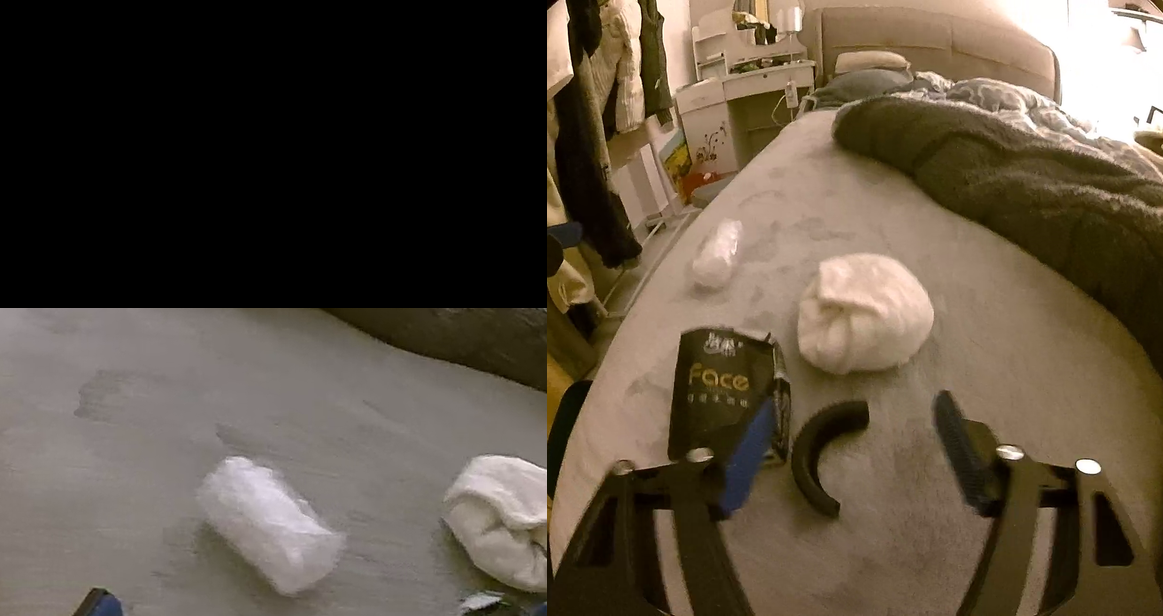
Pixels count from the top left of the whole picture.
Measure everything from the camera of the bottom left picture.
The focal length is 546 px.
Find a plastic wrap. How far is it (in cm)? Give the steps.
Position in the image: (270, 522)
Opposite edges: (212, 471), (325, 578)
Span in pixels = √((325 - 212)² + (578 - 471)²) = 156 px
True span ≈ 6.5 cm
Distance = focal length × true span / span in pixels = 546 × 6.5 / 156 = 22.8 cm
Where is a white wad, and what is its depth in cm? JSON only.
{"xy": [514, 517], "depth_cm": 24.0}
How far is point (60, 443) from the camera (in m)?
0.265
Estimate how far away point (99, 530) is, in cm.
23.0
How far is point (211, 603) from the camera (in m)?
0.212
